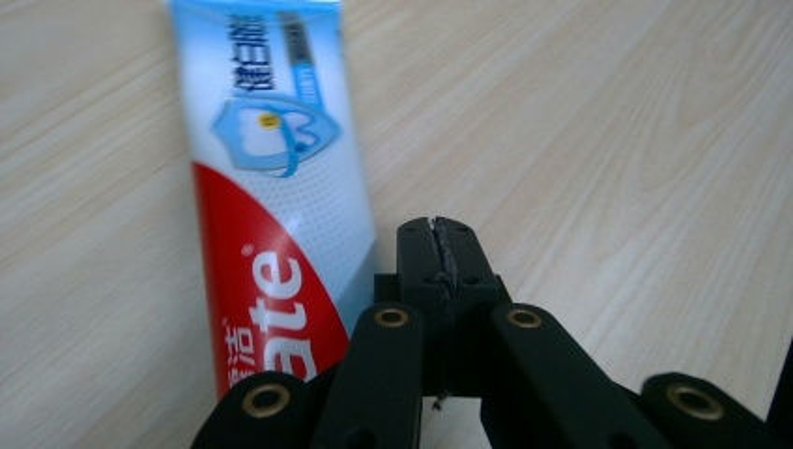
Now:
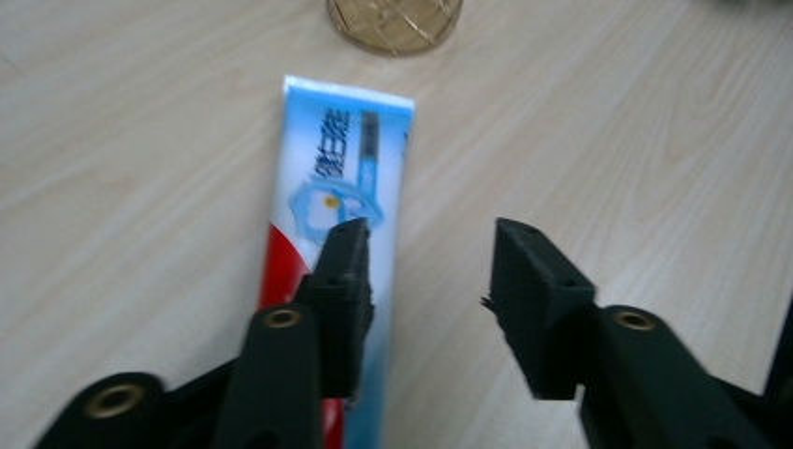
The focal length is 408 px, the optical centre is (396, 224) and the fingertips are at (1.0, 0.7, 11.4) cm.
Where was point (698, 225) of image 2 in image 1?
[710, 199]
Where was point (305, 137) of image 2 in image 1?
[212, 48]
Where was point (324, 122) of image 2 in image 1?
[231, 28]
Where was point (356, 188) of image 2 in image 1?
[296, 100]
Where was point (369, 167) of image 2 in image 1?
[306, 73]
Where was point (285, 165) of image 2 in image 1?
[192, 87]
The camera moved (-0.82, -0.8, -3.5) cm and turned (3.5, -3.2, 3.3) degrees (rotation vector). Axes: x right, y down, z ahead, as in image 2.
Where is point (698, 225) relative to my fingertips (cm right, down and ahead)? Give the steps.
Match in image 1: (710, 199)
Lens distortion: small
Without the rotation = (710, 199) rotated by (-3.5, 3.2, -3.3) degrees = (745, 204)
Disparity in x = 745 - 698 = 47 px
Pixels from centre = 745 - 396 = 349 px
Depth = (focal length × move right - pixels from centre × move ahead) / disparity = (408 × (-0.82) - 349 × (-3.5)) / 47 = (-334.56 - (-1221.5)) / 47 = 886.94 / 47 = 18.9 cm
Right of the camera ≈ 14.2 cm
Down from the camera ≈ 0.0 cm
Offset = (right, down, depth) - fingertips = (14.2, 0.0, 18.9) - (1.0, 0.7, 11.4) = (13.2, -0.7, 7.5) cm
If I closed now, would that point be between the fingertips? no
